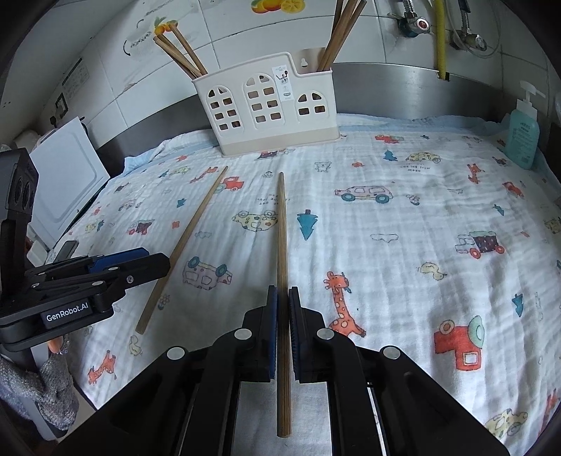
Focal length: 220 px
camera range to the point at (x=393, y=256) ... 0.140 meters
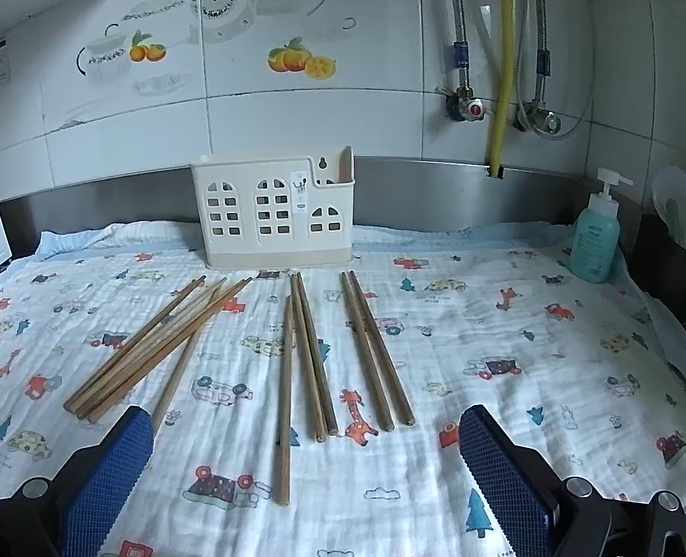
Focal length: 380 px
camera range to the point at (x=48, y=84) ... 0.450 meters
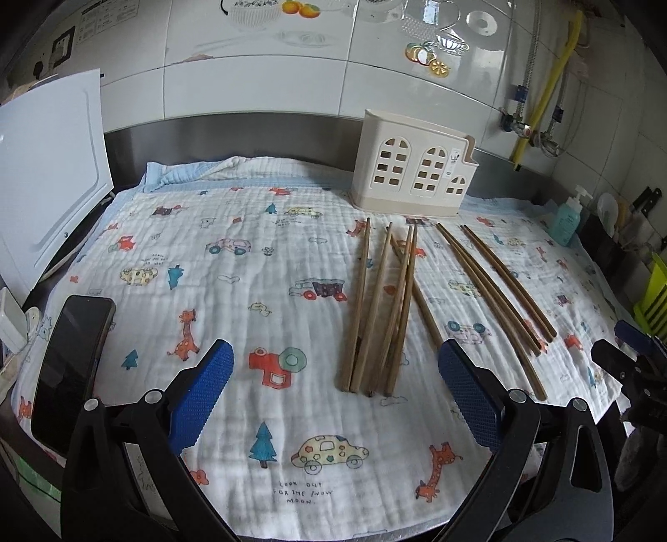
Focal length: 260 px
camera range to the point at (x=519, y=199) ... 0.552 meters
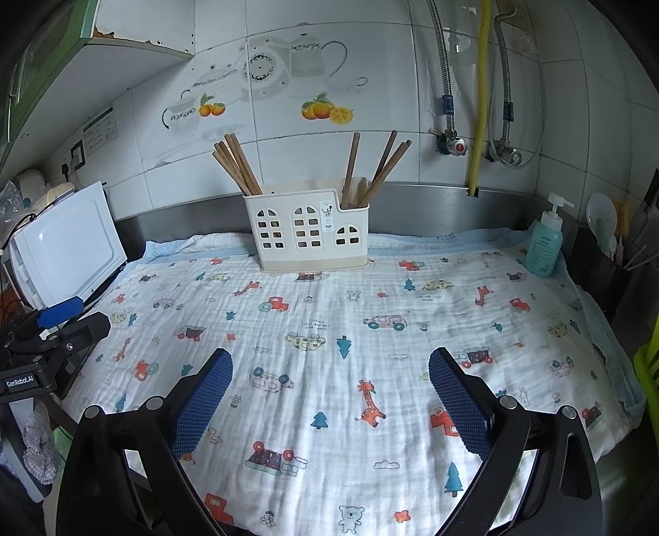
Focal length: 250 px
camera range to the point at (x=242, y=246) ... 0.520 meters
